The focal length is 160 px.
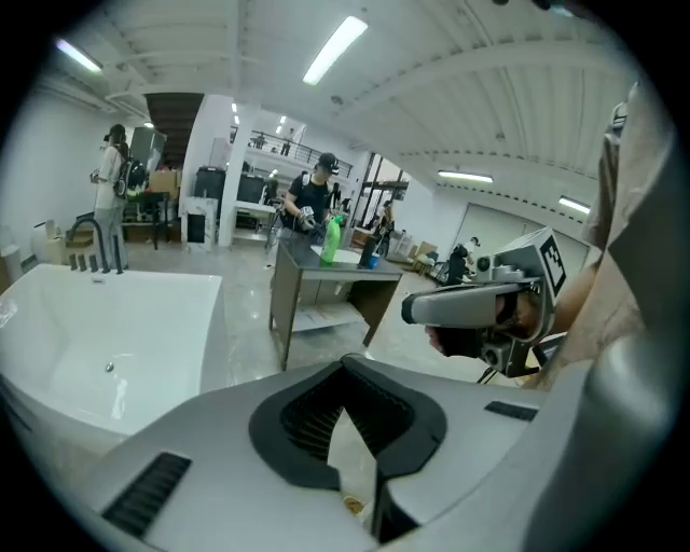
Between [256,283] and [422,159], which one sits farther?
[422,159]

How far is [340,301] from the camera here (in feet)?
5.082

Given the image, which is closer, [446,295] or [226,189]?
[446,295]

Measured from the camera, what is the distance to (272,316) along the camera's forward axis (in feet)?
3.983

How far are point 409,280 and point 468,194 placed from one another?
10.591 ft

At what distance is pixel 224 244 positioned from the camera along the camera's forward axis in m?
2.445

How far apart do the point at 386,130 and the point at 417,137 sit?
61.2cm

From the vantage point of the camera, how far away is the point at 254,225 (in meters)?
2.798

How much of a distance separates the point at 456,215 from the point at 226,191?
5.659 meters

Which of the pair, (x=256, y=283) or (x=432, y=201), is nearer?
(x=256, y=283)

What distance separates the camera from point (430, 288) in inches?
150.51

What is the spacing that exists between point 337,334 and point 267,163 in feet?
23.558

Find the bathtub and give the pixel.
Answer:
(65, 355)

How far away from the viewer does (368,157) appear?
6414mm

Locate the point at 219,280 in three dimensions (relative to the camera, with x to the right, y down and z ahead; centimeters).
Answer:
(-62.6, 1.8, 69.6)

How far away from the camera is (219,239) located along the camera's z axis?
2367mm

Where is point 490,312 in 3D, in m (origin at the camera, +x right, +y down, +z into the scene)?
(0.116, 0.028, 0.104)

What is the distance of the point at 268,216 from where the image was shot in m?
2.536
